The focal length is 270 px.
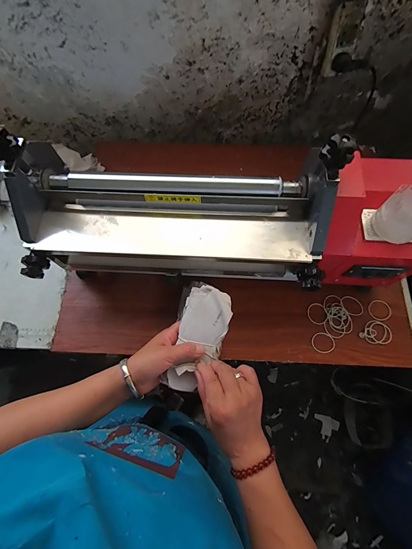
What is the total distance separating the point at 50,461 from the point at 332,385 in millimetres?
1250

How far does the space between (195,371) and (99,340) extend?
0.328 m

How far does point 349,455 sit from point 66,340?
48.30 inches

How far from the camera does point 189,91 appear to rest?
76.1 cm

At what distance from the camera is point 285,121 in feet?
2.759

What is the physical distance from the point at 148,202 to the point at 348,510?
140.0cm

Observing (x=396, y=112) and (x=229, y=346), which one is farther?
(x=396, y=112)

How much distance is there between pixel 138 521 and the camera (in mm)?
209

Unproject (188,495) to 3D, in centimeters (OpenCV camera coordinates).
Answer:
(-1.5, 20.1, 24.5)

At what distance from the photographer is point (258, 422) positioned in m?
0.359

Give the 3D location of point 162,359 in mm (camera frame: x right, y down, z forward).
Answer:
(-60, 118, 376)

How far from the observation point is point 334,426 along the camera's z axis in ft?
3.784

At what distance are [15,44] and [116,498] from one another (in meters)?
0.946

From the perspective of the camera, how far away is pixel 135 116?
845 millimetres

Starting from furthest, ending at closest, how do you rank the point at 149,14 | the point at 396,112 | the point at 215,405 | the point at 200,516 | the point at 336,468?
the point at 336,468
the point at 396,112
the point at 149,14
the point at 215,405
the point at 200,516

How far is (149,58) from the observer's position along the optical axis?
68.4 cm

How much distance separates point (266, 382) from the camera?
1.239 metres

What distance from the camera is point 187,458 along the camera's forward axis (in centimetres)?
34.1

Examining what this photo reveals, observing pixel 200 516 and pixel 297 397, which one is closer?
pixel 200 516

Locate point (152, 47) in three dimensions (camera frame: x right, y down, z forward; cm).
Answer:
(-13.0, -55.2, 66.1)

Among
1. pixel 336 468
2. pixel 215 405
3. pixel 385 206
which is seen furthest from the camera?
pixel 336 468

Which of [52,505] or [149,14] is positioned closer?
[52,505]

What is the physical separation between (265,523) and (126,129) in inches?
39.72
